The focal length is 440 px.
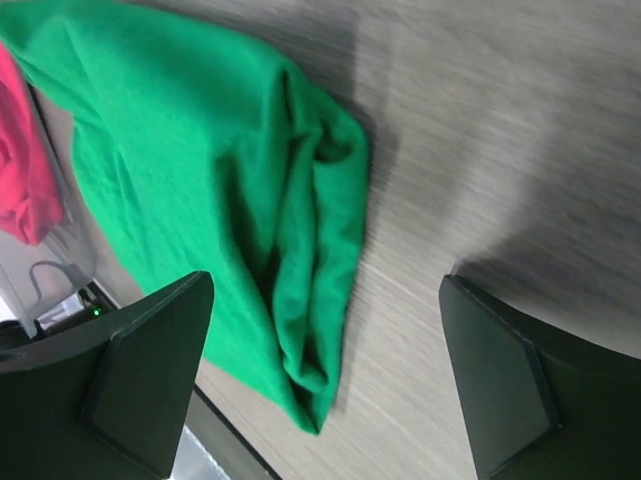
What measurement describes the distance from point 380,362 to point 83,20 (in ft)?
0.652

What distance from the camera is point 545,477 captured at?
0.078 meters

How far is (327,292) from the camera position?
18.4 cm

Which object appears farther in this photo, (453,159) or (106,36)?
(106,36)

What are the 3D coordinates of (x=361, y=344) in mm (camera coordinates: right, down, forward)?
(19, 49, 205)

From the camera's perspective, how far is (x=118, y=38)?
0.174 meters

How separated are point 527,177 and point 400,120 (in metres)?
0.042

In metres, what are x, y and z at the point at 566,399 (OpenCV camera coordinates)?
(0.040, 0.026, 0.069)

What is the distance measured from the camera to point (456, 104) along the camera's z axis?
0.395ft

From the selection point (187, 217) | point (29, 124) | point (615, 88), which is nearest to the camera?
point (615, 88)

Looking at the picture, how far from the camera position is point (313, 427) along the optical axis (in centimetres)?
25.1

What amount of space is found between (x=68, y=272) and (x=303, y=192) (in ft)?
1.512

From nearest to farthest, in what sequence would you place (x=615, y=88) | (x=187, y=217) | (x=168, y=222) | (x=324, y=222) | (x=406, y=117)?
1. (x=615, y=88)
2. (x=406, y=117)
3. (x=324, y=222)
4. (x=187, y=217)
5. (x=168, y=222)

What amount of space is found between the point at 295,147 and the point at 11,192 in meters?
0.474

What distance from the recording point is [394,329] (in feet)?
0.600

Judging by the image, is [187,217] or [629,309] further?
[187,217]

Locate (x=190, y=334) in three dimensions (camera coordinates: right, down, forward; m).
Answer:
(-0.038, 0.027, 0.128)

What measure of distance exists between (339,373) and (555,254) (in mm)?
139

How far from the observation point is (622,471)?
0.060m

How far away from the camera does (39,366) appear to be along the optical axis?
66mm

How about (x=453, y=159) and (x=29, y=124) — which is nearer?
(x=453, y=159)

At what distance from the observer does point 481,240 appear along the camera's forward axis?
13.4 cm

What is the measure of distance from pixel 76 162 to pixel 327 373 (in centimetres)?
20.8
